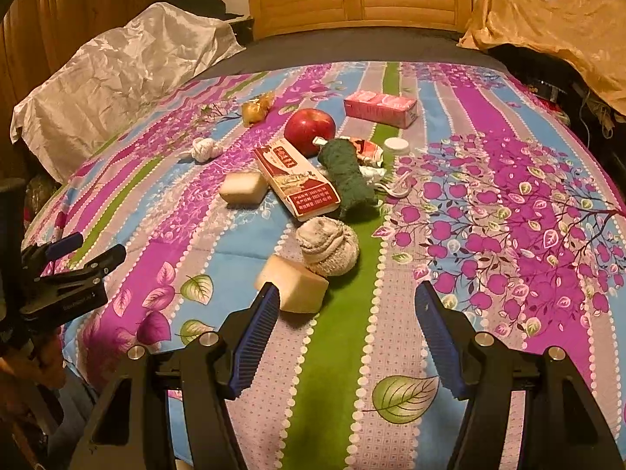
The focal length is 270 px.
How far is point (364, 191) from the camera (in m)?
0.28
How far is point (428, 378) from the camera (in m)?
0.16
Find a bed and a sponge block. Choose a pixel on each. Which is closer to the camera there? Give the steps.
Bed: pixel (543, 191), depth ~ 28.8 cm
Sponge block: pixel (293, 283), depth ~ 19.1 cm
Comparison: 19.1 < 28.8
Answer: sponge block
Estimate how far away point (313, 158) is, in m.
0.39
